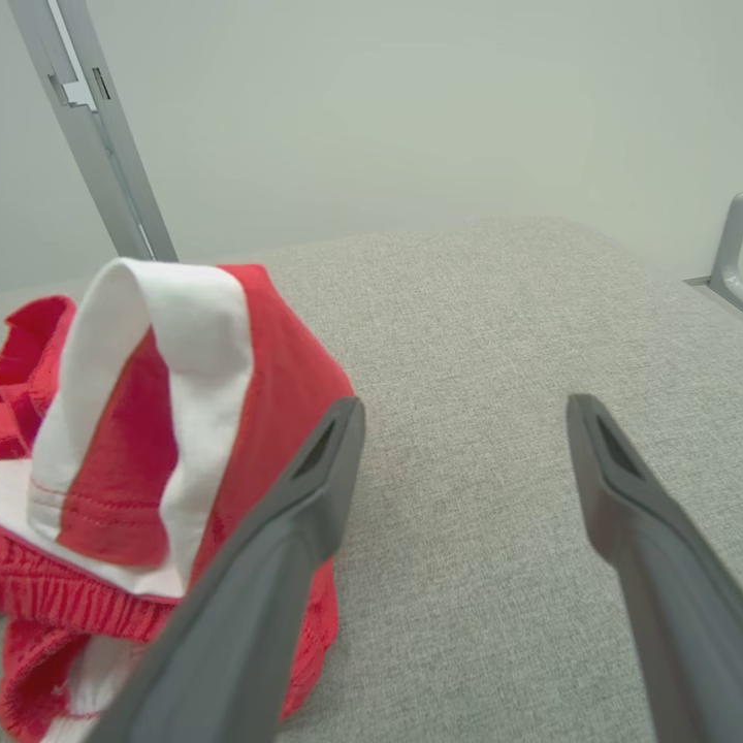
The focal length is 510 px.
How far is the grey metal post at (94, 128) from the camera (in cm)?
63.5
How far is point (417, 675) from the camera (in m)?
0.173
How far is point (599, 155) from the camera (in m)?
0.809
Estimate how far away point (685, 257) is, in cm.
96.6
